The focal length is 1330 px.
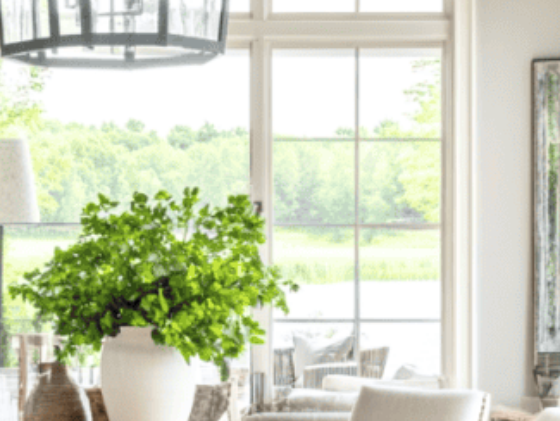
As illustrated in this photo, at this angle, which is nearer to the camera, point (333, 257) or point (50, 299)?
point (50, 299)

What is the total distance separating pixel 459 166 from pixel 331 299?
89 centimetres

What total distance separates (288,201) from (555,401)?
1591 millimetres

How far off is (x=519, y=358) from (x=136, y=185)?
2.23 metres

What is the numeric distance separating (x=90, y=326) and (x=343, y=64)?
14.4 feet

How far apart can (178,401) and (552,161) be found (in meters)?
4.37

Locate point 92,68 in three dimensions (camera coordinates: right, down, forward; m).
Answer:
(-0.43, -0.33, 3.04)

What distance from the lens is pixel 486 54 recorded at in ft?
22.2

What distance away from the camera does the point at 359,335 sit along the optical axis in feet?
22.1

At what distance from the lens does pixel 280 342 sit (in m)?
6.71

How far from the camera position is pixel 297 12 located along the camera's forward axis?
678 cm

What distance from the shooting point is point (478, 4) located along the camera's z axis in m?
6.77

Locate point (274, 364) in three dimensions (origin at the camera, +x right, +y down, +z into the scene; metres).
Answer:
(-0.03, 0.77, 6.68)

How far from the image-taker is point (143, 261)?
2580mm

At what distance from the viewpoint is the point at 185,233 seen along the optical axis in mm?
2652

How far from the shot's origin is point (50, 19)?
2.75 metres

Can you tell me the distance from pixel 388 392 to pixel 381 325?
113 inches

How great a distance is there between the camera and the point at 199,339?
259 centimetres

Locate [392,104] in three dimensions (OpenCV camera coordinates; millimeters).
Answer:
(543, -522, 6804)
